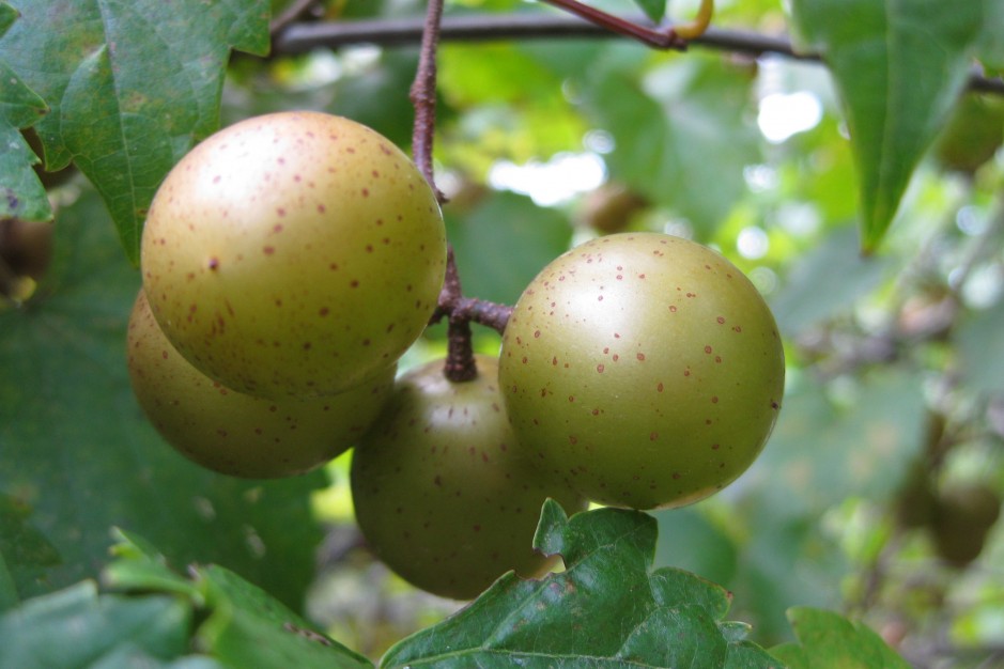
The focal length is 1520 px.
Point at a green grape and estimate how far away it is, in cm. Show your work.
Pixel: (293, 255)
Edge pixels: (143, 277), (445, 234)
Size in pixels = sqrt((445 - 143)**2 + (277 - 234)**2) = 305 px
Actual size ~ 2.3 cm
Depth = focal length * actual size / size in pixels = 1520 * 2.3 / 305 = 11.5 cm
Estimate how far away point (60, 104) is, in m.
0.125
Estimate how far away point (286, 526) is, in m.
0.162
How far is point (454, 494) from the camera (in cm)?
13.7
